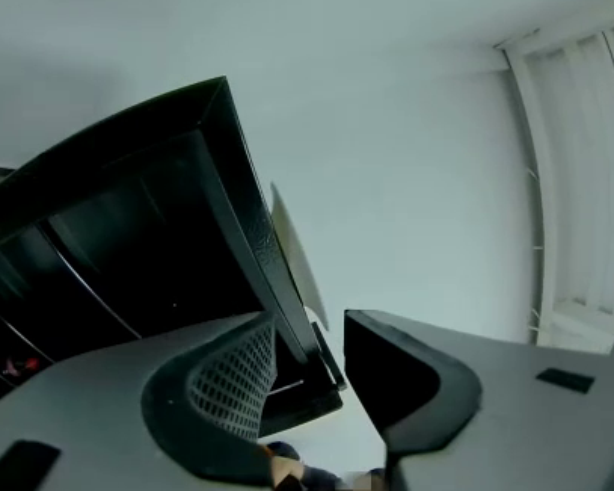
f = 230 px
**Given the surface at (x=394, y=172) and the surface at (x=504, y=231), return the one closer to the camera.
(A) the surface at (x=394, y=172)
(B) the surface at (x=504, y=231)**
(A) the surface at (x=394, y=172)

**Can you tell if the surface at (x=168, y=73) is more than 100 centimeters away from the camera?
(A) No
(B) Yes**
(A) No

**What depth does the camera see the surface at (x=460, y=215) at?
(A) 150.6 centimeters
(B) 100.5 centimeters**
(B) 100.5 centimeters

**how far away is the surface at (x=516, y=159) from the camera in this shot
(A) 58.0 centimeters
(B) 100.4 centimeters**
(B) 100.4 centimeters

